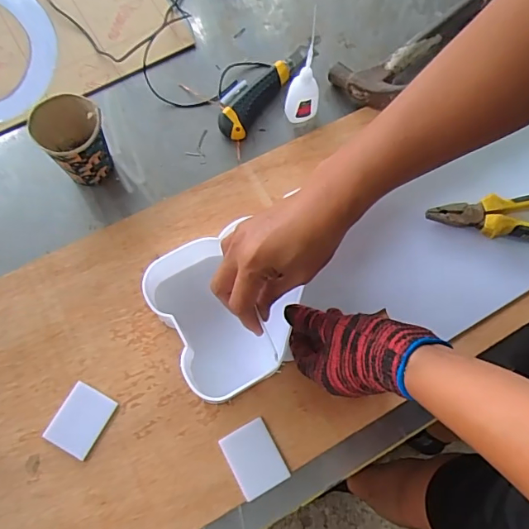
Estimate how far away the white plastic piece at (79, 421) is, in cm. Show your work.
Opposite edges: (98, 390), (61, 449)
Real size ≈ 7.1 cm
Apparent size = √((98 − 61)² + (449 − 390)²) = 70 px
Focal length ≈ 470 px
Depth = focal length × real size / apparent size = 470 × 7.1 / 70 = 47.7 cm
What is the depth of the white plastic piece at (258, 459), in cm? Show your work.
Opposite edges: (237, 428), (270, 490)
Real size ≈ 7.0 cm
Apparent size = √((270 − 237)² + (490 − 428)²) = 70 px
Depth = focal length × real size / apparent size = 470 × 7.0 / 70 = 47.0 cm
